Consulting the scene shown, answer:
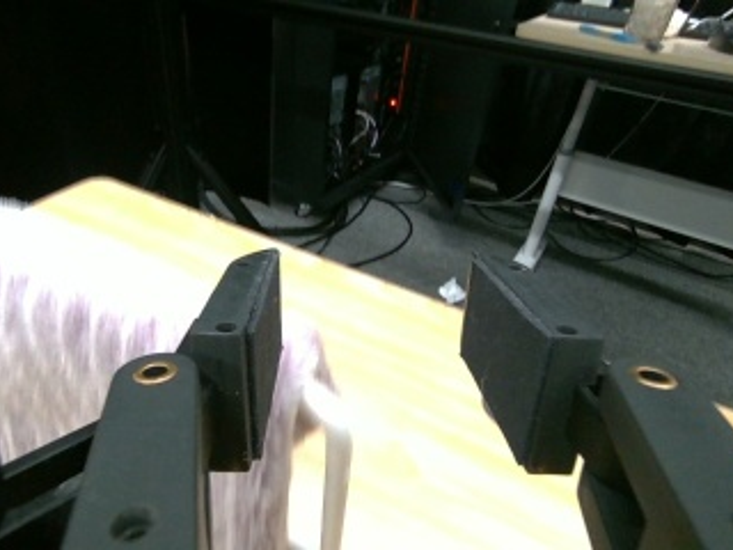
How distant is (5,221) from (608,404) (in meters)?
0.184

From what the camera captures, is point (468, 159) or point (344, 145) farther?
point (344, 145)

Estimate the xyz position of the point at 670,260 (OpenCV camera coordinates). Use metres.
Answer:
(1.042, -0.052, 1.779)

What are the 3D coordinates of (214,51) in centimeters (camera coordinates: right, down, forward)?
(-43.6, -63.8, 139.0)

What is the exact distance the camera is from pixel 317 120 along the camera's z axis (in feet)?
4.976

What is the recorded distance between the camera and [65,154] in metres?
1.211

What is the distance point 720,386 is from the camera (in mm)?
1321

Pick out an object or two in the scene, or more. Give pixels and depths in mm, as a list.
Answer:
- towel [58,328]: 147 mm

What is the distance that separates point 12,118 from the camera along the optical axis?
3.492 feet

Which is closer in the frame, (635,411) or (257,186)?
(635,411)

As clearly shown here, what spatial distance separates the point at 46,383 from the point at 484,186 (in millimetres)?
2032

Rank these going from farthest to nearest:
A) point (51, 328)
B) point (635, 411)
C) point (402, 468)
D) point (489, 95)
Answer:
point (489, 95)
point (402, 468)
point (51, 328)
point (635, 411)

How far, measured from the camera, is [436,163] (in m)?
1.760

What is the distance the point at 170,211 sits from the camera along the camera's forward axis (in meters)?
0.553

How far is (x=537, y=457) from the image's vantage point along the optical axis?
0.082 meters

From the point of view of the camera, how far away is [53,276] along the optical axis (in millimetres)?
147

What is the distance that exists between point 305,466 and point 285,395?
0.219m

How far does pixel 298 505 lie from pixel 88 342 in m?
0.202
